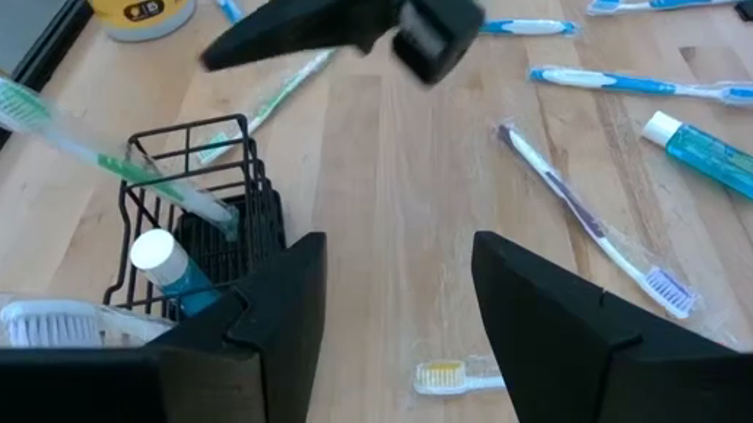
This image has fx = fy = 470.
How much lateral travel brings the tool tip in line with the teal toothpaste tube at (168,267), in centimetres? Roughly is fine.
Looks like 10 cm to the left.
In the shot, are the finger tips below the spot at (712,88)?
Yes.
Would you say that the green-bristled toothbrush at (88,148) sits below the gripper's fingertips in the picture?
No.
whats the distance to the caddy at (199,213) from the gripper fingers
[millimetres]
The caddy at (199,213) is 236 mm away.
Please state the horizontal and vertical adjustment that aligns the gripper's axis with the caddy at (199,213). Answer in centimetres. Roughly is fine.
You'd move 11 cm to the left and 8 cm down.
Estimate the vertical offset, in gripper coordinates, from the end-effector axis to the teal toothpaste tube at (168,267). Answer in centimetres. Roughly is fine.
Move the gripper 7 cm down.
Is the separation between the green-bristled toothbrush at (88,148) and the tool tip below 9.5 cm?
No.
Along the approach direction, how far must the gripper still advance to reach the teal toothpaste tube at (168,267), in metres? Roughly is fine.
0.11 m ahead.
